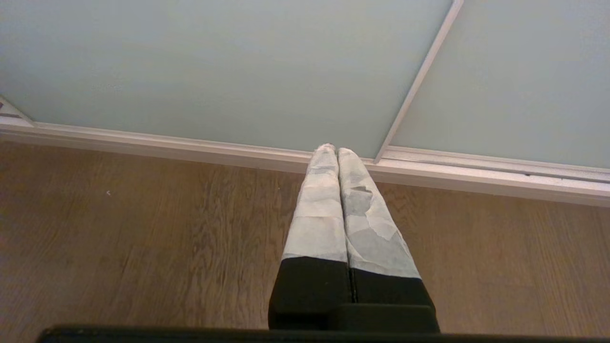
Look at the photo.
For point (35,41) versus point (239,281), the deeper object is point (239,281).
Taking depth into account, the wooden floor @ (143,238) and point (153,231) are 24 mm apart.
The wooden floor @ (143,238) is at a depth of 671 mm.
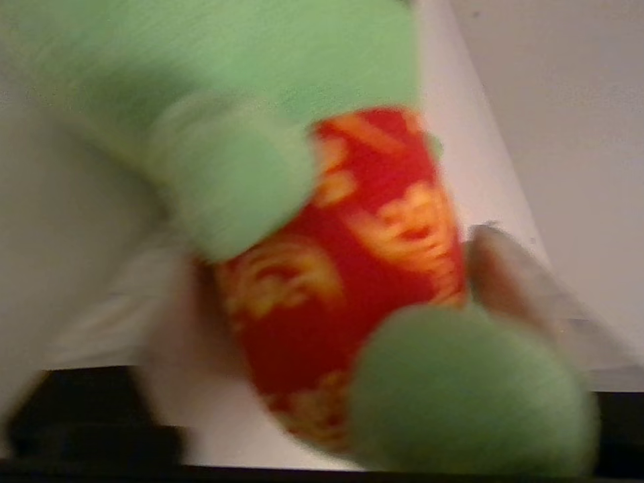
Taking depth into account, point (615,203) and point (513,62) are 164 mm apart.
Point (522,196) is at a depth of 419 mm.
